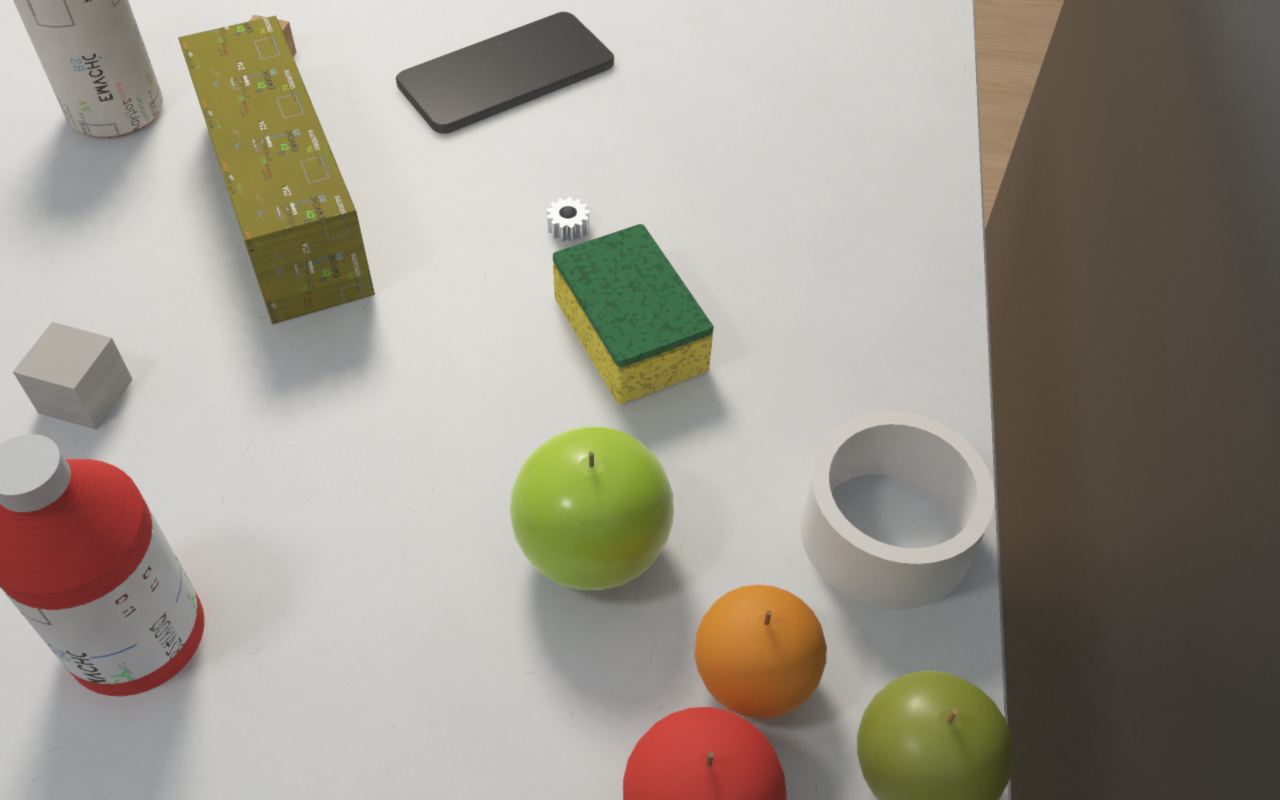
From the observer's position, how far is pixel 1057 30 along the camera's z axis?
111.0cm

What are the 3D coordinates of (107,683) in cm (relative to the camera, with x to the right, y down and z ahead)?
(-25.6, 13.6, 58.9)

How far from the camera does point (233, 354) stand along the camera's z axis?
732mm

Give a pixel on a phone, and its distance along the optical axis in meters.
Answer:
(503, 71), 0.885 meters

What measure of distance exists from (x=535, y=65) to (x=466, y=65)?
1.96 inches

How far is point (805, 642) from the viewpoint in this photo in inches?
22.39

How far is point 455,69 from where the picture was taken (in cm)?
88.5

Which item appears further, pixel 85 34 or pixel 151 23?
pixel 151 23

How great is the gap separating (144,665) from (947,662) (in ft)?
1.294

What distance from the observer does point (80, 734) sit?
589 millimetres

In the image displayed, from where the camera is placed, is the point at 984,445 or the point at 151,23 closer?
the point at 984,445

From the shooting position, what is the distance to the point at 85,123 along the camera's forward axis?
831 millimetres

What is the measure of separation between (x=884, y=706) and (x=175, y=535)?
37.9 centimetres

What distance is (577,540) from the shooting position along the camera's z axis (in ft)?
1.929

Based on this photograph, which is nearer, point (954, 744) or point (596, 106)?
point (954, 744)

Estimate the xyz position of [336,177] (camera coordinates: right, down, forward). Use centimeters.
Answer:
(-17.8, -13.1, 72.1)

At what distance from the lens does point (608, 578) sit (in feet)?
1.980

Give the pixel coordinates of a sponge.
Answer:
(632, 313)

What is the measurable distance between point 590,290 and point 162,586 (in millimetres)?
285
